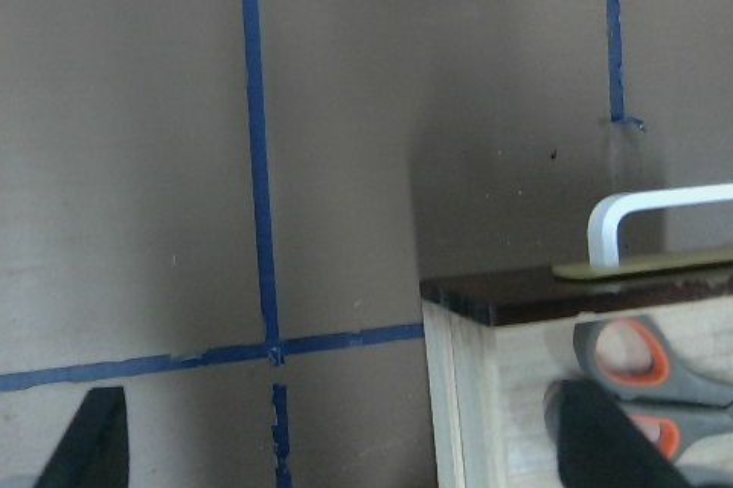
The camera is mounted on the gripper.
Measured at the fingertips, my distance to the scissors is 28 cm.
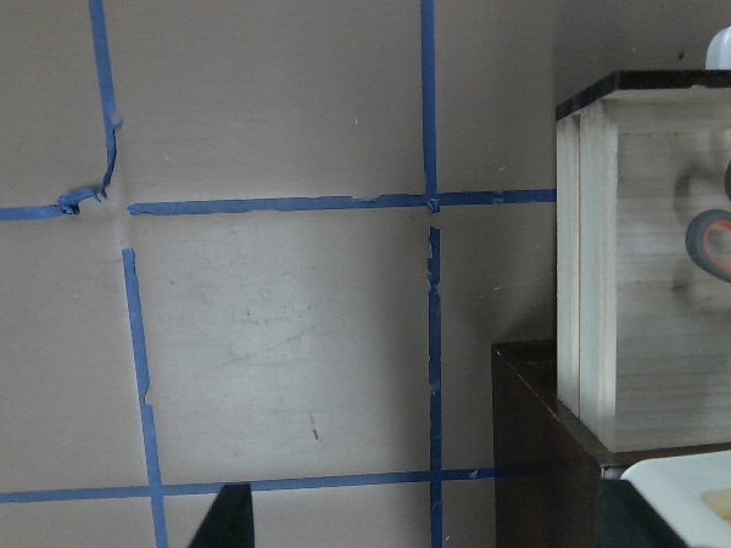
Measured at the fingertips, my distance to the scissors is 28 cm.
